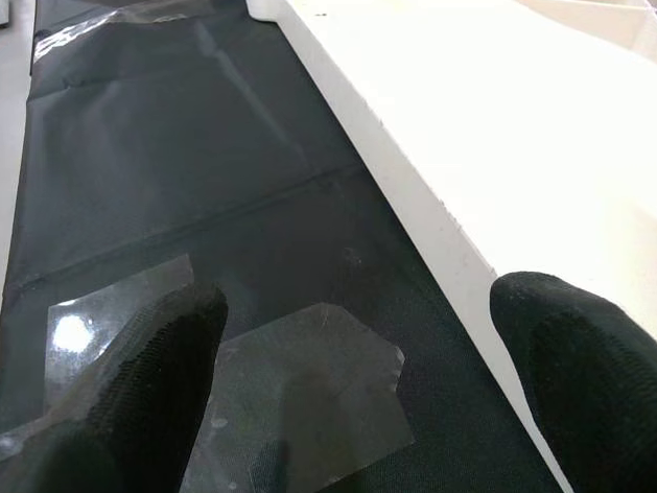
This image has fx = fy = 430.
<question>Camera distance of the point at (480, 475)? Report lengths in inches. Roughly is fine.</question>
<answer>5 in</answer>
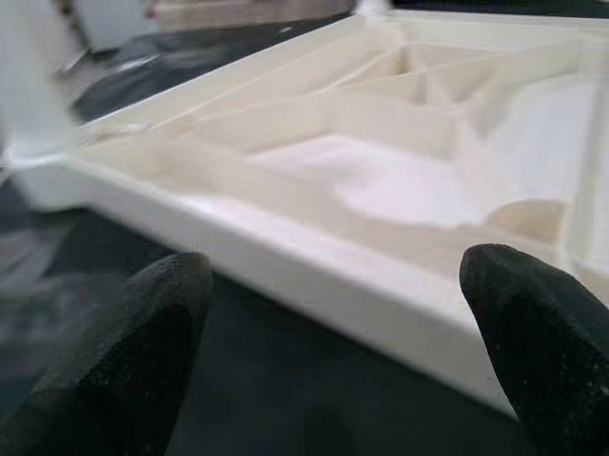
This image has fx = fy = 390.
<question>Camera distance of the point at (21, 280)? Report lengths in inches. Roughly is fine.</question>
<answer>9 in</answer>
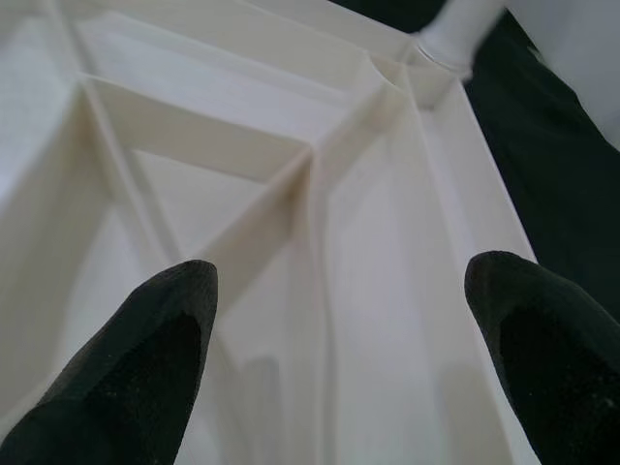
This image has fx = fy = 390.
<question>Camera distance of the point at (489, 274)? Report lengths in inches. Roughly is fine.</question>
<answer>4 in</answer>
